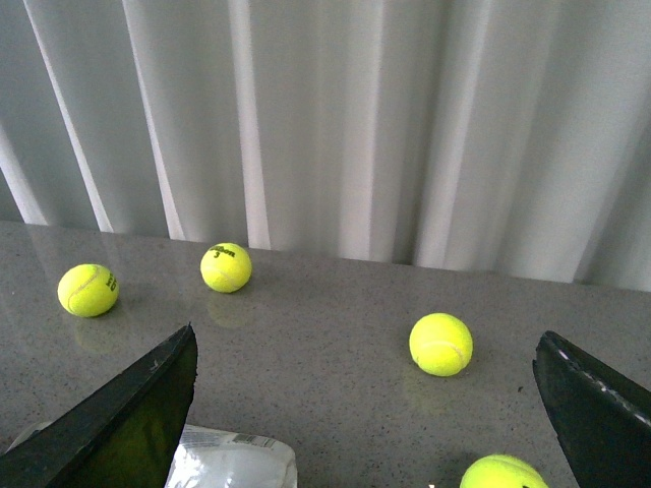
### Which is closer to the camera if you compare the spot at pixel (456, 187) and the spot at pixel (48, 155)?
The spot at pixel (456, 187).

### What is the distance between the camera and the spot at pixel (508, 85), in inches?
Approx. 19.5 inches.

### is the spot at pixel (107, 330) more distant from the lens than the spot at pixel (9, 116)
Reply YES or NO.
NO.

